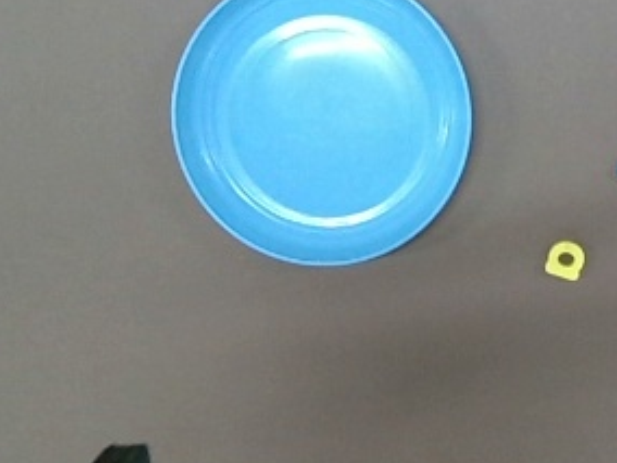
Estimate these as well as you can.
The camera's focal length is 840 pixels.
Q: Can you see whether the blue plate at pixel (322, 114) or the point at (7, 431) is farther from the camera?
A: point at (7, 431)
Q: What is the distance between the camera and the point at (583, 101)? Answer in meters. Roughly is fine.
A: 0.54
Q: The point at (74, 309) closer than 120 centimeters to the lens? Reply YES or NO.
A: YES
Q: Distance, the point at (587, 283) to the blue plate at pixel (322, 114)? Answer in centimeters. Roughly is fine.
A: 22
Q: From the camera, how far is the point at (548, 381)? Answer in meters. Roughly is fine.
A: 0.59
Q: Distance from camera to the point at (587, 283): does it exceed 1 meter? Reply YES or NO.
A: NO
